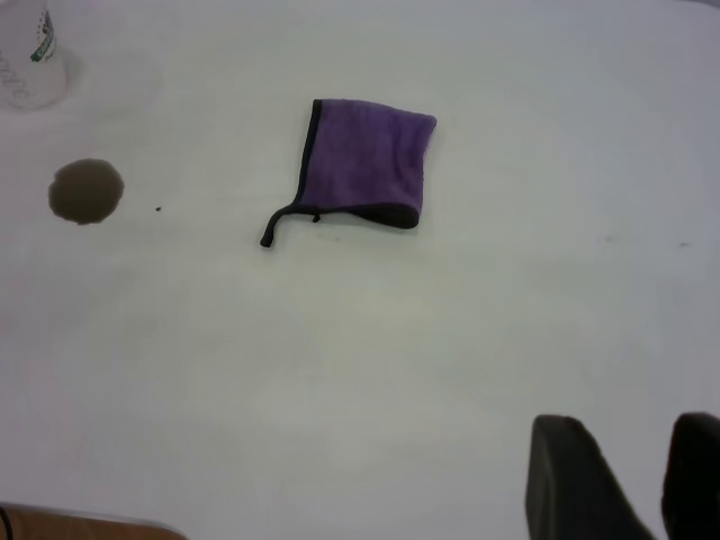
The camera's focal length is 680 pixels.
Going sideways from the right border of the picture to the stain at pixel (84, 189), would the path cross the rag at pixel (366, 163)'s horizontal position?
Yes
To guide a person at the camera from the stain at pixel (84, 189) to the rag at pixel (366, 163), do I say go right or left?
Right
